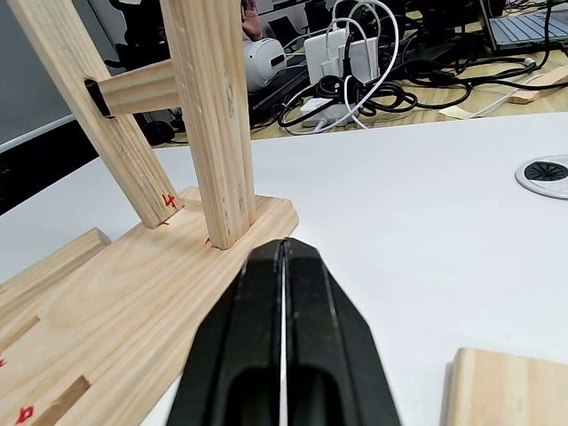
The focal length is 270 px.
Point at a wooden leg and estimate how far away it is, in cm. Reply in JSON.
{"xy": [201, 27], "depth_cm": 12.0}
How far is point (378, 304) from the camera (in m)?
0.157
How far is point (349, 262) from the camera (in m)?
0.187
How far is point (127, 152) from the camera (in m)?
0.227
